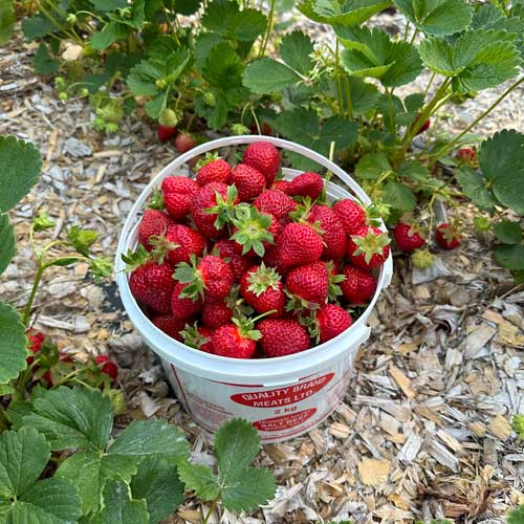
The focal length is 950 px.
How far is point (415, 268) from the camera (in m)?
0.83
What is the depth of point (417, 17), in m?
0.71
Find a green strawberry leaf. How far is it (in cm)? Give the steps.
Location: (473, 59)
Endpoints: (420, 55), (520, 63)
Size in pixels = sqrt((520 - 420)**2 + (63 - 55)**2) = 100 px
Real size ~ 7.3 cm
Distance = focal length * real size / size in pixels = 950 * 7.3 / 100 = 69.3 cm
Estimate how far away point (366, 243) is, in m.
0.66
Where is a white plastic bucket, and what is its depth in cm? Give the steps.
Location: (254, 380)
Endpoints: (195, 148), (283, 439)
Size in pixels = sqrt((283 - 195)**2 + (439 - 148)**2) = 304 px
Real size ~ 21.4 cm
Distance = focal length * real size / size in pixels = 950 * 21.4 / 304 = 66.9 cm
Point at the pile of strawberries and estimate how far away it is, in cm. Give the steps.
Location: (253, 259)
Endpoints: (125, 255), (383, 263)
Size in pixels = sqrt((383 - 125)**2 + (263 - 255)**2) = 258 px
Real size ~ 18.0 cm
Distance = focal length * real size / size in pixels = 950 * 18.0 / 258 = 66.3 cm
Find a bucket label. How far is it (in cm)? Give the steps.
Location: (282, 394)
Endpoints: (234, 401), (332, 377)
Size in pixels = sqrt((332 - 234)**2 + (401 - 377)**2) = 101 px
Real size ~ 7.1 cm
Distance = focal length * real size / size in pixels = 950 * 7.1 / 101 = 66.8 cm
